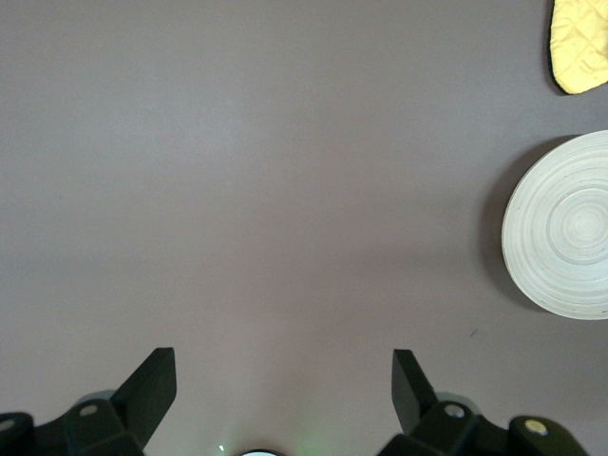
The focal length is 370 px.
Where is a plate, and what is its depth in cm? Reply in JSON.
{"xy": [556, 218], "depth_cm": 58.3}
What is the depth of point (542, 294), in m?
0.601
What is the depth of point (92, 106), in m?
0.589
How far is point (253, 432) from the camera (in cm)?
69.9
